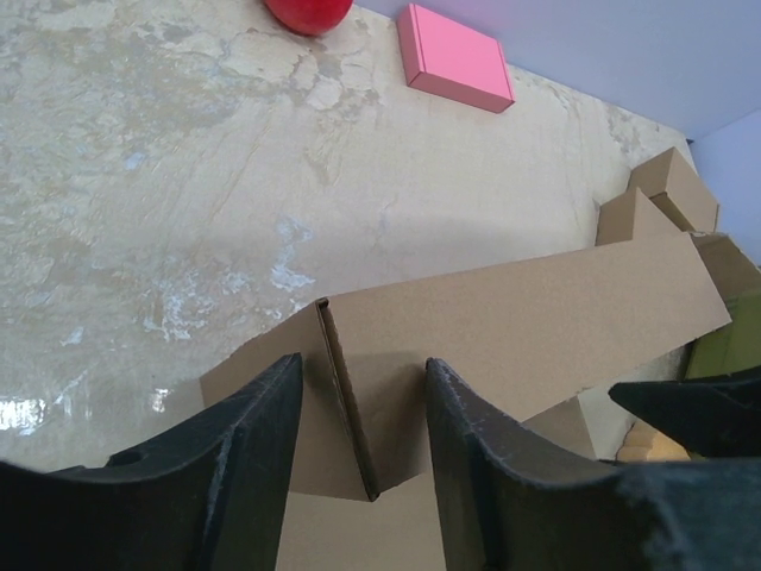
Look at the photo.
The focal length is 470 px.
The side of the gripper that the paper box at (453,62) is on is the right.
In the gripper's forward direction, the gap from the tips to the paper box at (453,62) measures 15.7 in.
